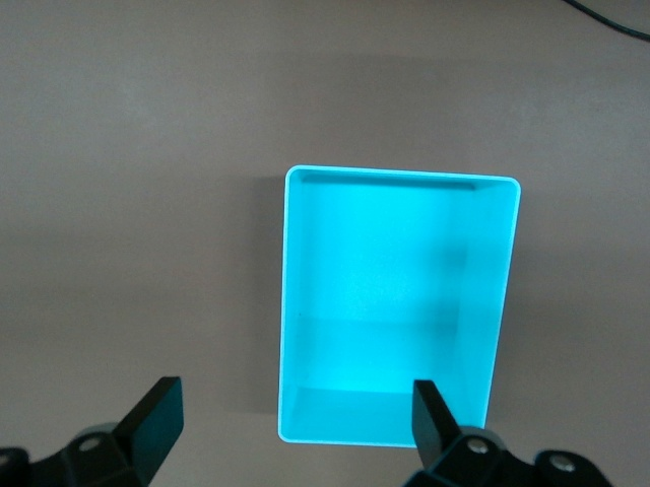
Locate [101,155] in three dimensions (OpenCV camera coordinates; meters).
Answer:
(-0.284, -0.112, 0.488)

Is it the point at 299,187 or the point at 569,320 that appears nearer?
the point at 299,187

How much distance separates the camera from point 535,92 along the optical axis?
0.473 m

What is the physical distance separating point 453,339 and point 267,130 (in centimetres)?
37.0

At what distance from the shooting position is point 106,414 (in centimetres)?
56.2

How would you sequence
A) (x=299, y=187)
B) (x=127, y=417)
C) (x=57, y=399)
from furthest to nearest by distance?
(x=57, y=399), (x=299, y=187), (x=127, y=417)

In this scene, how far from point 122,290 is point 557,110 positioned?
60.2cm

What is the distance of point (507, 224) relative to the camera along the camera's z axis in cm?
41.5

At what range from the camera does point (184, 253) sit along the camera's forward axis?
513 mm

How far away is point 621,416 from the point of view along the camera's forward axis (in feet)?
1.832

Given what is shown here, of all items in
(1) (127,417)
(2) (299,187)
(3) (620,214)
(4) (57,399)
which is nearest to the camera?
(1) (127,417)

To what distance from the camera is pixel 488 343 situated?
0.448m

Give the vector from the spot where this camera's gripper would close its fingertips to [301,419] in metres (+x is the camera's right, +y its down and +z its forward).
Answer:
(-0.022, 0.159, 0.326)

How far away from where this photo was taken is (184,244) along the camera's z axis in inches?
20.12

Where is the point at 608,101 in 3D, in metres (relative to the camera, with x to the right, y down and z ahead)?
(0.343, -0.175, 0.475)

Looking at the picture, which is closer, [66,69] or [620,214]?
[66,69]

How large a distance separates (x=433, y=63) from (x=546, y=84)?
0.463 ft

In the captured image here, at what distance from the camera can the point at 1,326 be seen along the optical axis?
1.752 feet

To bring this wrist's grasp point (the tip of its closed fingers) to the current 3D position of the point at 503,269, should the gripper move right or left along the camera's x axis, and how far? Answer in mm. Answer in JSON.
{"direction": "right", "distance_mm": 200}

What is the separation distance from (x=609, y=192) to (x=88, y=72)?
2.176 feet

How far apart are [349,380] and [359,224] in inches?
8.72

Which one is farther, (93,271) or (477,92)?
(93,271)

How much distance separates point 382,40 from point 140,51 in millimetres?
288

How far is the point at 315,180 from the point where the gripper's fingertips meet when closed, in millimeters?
356

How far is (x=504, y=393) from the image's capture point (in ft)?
1.811

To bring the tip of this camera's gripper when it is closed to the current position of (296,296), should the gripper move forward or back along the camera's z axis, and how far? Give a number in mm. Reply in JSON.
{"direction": "forward", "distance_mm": 332}

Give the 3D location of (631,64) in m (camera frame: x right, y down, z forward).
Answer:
(0.363, -0.217, 0.466)
